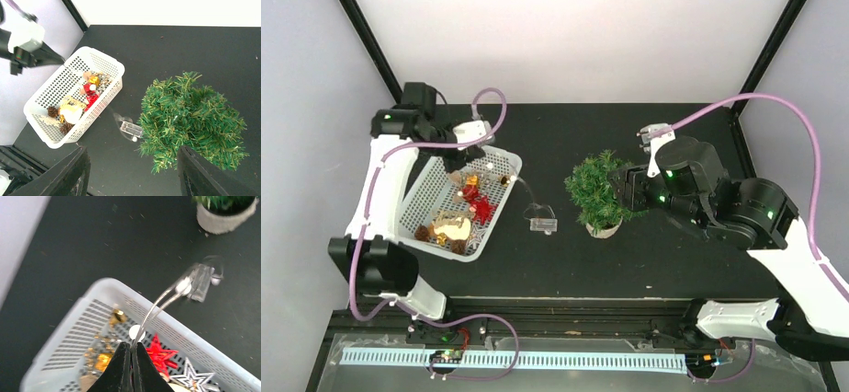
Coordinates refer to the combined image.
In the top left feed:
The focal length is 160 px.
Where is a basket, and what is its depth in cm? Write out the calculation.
Position in the image: (118, 67)
Endpoints: (38, 135), (111, 57)
Size in pixels = √((111 − 38)² + (135 − 57)²) = 107 px
Real size ≈ 35.4 cm
Distance = focal length × real size / size in pixels = 160 × 35.4 / 107 = 52.9 cm
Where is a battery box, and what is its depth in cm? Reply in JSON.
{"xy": [131, 129], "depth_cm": 53.0}
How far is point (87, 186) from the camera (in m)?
0.090
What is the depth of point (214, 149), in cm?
22.9
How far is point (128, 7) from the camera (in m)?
0.708
